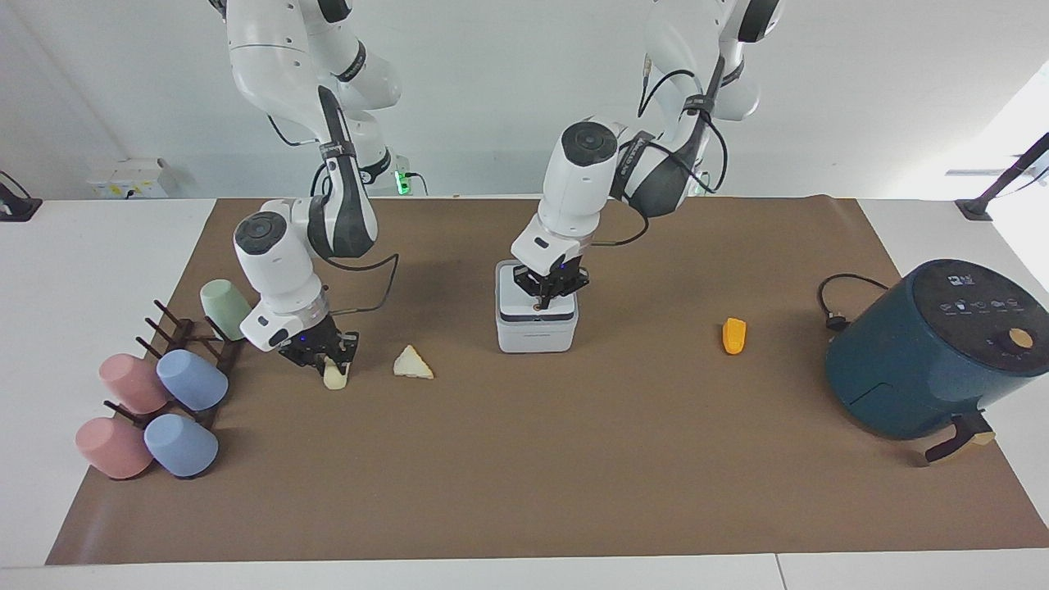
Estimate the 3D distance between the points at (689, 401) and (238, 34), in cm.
93.3
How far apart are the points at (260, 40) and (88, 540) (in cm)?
80.0
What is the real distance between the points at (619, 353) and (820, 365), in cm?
39.0
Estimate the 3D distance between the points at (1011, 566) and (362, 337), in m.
1.165
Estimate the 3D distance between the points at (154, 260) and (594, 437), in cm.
101.5
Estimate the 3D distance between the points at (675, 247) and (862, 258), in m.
0.430
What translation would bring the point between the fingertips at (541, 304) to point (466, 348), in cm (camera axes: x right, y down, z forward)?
-14.4, 8.9, 9.7
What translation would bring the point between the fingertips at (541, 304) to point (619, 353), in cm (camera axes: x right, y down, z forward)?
15.9, 9.9, 9.9
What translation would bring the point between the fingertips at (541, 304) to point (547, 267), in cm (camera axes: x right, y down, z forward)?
0.1, -5.4, -21.4
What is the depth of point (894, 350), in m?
0.800
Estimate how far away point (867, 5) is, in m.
1.526
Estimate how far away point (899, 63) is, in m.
1.678
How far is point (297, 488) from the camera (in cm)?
83.4
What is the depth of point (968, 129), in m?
1.908
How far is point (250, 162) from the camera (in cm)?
190.0
